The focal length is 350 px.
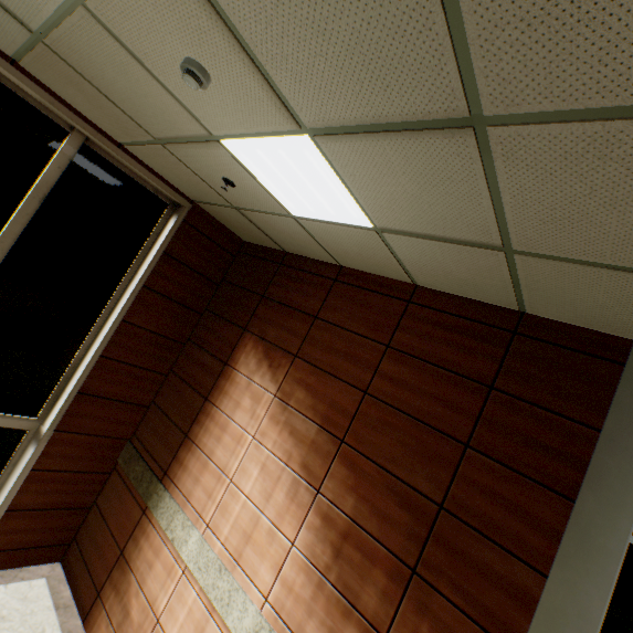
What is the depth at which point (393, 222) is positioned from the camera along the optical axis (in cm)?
254

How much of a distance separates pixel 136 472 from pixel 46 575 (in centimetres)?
162

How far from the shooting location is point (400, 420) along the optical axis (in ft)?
10.3

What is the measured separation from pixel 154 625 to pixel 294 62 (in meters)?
5.05

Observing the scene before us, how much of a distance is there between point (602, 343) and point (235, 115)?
9.90ft

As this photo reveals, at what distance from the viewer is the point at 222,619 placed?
334 centimetres

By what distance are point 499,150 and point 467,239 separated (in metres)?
0.83

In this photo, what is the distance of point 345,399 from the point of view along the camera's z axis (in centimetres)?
351

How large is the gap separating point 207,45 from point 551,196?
1.83 m

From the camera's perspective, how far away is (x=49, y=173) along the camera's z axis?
12.2ft

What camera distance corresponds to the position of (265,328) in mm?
4505

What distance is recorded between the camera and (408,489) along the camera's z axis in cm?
288

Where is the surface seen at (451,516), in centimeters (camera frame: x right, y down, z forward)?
(102, 150, 265)

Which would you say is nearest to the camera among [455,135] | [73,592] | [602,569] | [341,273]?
[455,135]

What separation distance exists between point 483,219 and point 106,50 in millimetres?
2593

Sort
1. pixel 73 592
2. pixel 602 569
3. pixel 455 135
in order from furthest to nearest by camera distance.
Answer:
pixel 73 592 > pixel 602 569 > pixel 455 135

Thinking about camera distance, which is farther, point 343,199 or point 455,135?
point 343,199

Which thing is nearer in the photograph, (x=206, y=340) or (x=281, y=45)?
(x=281, y=45)

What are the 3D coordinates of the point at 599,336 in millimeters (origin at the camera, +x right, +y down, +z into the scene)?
(2103, 146, 2557)

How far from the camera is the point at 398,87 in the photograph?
1438mm

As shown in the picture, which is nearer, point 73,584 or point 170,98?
point 170,98

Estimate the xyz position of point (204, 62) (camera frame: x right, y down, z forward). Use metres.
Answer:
(-0.60, -1.38, 1.91)

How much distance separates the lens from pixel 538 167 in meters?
1.46
